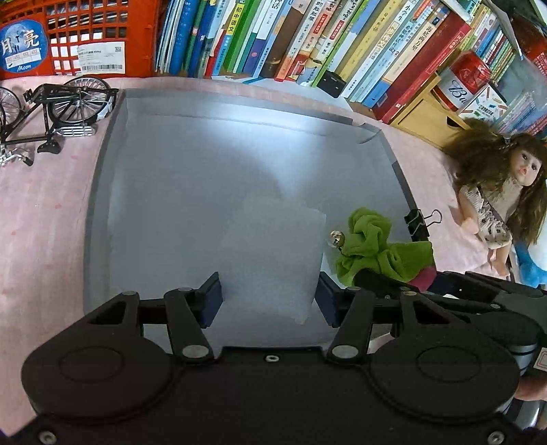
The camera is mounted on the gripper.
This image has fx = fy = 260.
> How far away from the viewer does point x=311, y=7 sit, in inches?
8.8 inches
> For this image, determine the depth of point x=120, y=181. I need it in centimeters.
17.9 centimeters
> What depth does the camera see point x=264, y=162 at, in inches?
9.4 inches
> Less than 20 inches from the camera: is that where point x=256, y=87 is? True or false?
true
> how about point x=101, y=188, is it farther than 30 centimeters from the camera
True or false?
false
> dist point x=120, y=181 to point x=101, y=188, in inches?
1.1 inches
